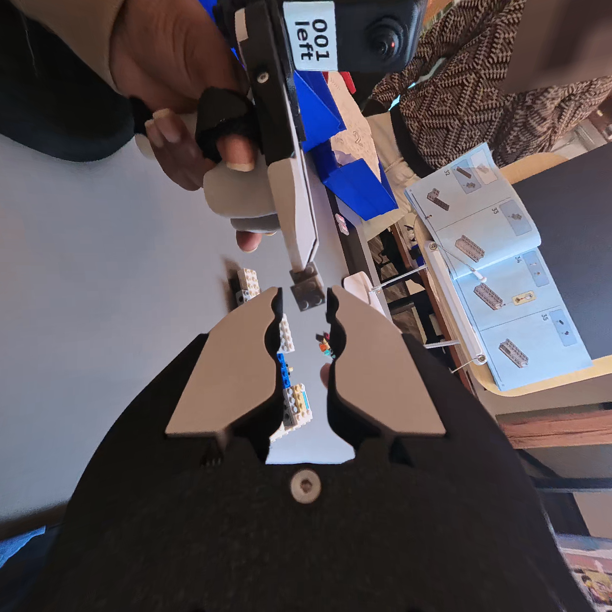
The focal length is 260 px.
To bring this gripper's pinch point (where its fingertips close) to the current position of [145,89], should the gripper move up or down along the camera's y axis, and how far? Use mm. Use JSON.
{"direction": "up", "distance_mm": 122}

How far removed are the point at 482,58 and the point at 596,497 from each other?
3965 millimetres

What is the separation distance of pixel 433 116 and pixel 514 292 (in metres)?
0.747

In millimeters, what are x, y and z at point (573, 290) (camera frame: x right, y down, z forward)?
(393, -23, 377)

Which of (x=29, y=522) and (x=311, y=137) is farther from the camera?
(x=311, y=137)

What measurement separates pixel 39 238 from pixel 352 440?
0.193 metres

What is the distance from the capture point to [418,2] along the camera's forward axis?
135mm

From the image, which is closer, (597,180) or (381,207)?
(597,180)

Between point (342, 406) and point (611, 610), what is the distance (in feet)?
1.704

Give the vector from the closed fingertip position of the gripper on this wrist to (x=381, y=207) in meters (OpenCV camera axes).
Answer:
(0.216, -0.275, 0.589)

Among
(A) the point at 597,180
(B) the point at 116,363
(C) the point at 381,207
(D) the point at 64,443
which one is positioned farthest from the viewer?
(C) the point at 381,207

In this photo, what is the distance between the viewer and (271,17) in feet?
0.421

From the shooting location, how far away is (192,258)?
8.75 inches

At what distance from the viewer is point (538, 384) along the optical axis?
1.285 feet

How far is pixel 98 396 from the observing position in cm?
13.9

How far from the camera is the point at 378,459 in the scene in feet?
0.186

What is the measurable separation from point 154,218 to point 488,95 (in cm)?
99.5

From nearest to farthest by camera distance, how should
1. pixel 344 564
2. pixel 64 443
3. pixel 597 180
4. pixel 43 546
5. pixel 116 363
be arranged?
pixel 344 564 < pixel 43 546 < pixel 64 443 < pixel 116 363 < pixel 597 180

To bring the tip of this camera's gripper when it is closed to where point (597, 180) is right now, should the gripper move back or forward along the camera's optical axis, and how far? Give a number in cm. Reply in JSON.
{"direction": "forward", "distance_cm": 22.7}

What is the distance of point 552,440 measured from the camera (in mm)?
1953

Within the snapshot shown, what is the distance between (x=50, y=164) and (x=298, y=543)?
236mm

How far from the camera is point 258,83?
0.117 metres

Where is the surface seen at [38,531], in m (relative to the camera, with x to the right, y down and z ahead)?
(-0.107, 0.090, 0.103)

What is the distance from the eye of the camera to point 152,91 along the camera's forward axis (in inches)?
6.07

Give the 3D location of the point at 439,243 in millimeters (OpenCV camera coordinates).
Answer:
(213, -100, 408)

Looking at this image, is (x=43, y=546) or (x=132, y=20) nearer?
(x=43, y=546)

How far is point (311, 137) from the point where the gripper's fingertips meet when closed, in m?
0.457
